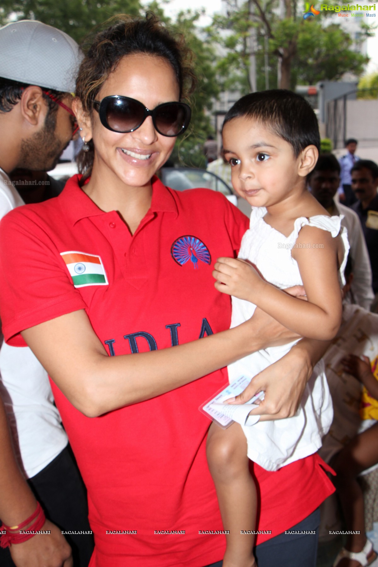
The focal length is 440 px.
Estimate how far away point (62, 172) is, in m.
5.844
